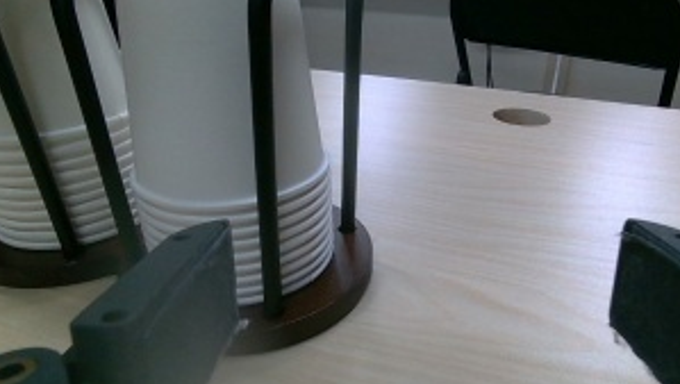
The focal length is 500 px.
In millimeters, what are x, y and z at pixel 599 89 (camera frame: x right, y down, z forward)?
(775, -306, 1427)

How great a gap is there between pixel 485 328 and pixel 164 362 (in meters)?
0.147

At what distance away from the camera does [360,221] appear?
26.8cm

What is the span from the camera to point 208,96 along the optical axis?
15.8 centimetres

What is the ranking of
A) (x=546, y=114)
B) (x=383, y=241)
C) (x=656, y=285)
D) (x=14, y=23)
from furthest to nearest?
(x=546, y=114) > (x=383, y=241) > (x=14, y=23) > (x=656, y=285)

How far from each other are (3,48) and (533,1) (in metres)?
0.919

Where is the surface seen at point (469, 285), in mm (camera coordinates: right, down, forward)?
(58, 42, 215)

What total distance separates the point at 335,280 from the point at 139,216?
7.8 centimetres

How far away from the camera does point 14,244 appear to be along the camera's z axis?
0.753 feet

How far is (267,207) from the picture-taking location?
16.4 cm

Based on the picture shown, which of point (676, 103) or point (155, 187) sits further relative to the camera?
point (676, 103)

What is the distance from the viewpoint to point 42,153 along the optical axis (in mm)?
204

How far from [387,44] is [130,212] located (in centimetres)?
154.5

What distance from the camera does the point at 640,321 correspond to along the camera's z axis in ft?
0.279

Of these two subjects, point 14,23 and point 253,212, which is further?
point 14,23

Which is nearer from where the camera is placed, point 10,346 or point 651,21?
point 10,346

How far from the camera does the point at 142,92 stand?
16.4 centimetres

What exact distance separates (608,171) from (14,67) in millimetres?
328

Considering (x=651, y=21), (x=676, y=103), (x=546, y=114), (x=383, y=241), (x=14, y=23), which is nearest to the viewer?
(x=14, y=23)

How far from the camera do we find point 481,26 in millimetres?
1022

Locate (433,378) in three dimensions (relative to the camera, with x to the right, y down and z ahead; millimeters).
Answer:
(33, 65, 168)

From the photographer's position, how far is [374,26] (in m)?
1.636

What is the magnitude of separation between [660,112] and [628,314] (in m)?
0.428
